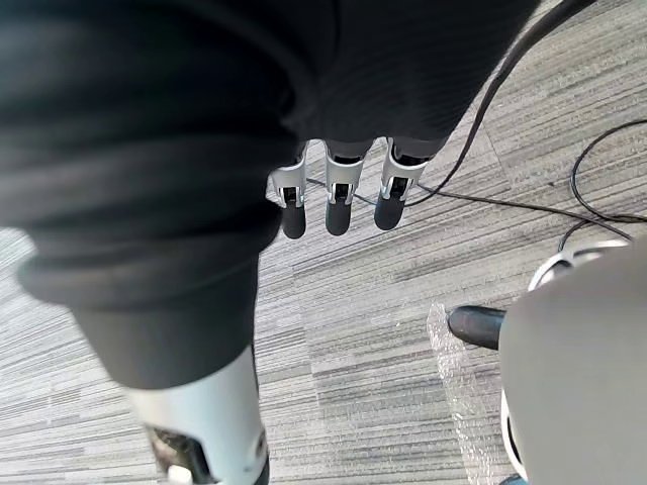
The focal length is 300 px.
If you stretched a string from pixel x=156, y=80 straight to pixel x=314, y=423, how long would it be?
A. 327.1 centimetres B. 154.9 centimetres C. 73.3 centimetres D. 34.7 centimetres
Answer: C
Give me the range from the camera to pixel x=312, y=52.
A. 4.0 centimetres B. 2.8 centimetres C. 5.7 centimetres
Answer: C
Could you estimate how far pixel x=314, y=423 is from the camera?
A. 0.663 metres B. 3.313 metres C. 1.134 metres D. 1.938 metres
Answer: A
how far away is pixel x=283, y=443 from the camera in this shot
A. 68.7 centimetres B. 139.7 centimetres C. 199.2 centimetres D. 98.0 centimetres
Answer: A
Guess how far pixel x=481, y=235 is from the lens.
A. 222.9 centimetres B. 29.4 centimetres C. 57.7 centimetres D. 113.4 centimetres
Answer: C
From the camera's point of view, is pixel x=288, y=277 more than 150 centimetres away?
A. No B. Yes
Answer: A
